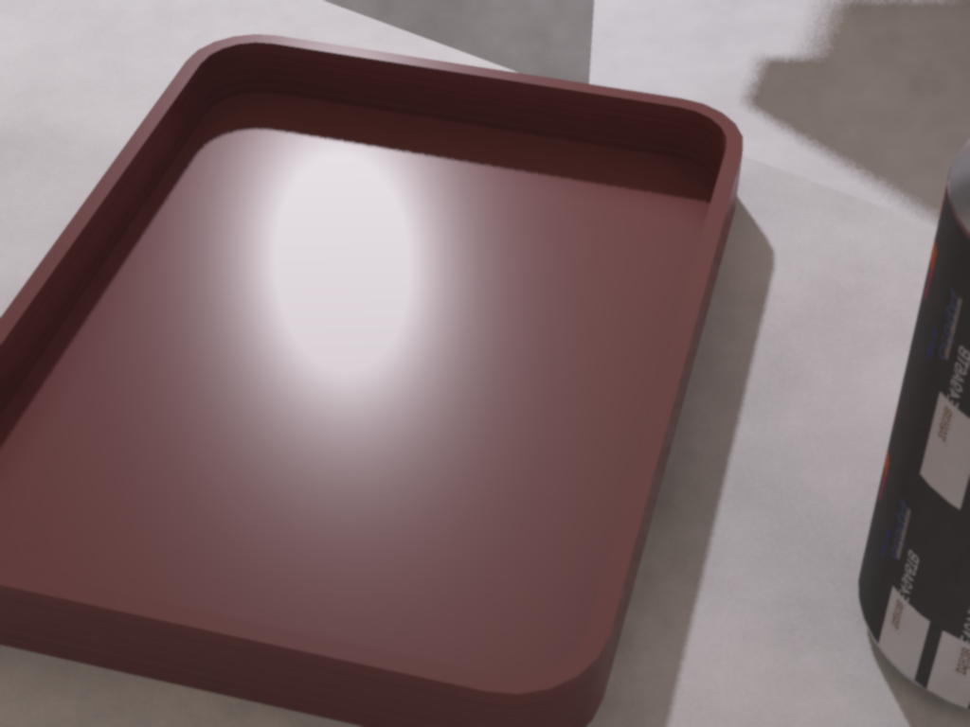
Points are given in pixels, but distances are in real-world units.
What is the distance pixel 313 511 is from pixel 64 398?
0.076 meters

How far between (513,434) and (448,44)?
0.386m

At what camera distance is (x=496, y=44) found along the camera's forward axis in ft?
2.689

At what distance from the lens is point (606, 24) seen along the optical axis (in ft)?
3.139

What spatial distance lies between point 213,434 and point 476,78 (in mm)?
154

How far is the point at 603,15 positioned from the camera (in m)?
0.963

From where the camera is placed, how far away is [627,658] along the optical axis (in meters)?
0.409

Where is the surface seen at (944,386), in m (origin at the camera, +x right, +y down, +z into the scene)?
(0.089, 0.004, 0.355)

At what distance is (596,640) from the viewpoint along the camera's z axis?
15.19 inches

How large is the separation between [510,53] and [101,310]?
1.227 feet

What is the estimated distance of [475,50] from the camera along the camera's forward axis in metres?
0.817

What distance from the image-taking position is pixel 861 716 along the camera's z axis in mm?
398

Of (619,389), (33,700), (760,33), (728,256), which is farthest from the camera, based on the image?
(760,33)

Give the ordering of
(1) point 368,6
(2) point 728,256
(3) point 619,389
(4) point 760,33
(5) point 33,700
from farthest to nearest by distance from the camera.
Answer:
(4) point 760,33 → (1) point 368,6 → (2) point 728,256 → (3) point 619,389 → (5) point 33,700

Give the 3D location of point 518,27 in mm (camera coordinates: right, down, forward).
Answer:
(15, -150, 819)

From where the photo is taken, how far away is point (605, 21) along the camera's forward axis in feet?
3.146

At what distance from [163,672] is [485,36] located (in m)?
0.471

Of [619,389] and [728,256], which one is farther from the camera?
[728,256]

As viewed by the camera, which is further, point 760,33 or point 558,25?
point 760,33

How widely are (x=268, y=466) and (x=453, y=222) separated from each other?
10.9cm

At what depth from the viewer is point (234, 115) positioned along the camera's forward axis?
1.849ft

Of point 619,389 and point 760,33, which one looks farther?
point 760,33

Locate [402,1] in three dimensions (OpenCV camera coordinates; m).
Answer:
(-0.036, -0.156, 0.786)
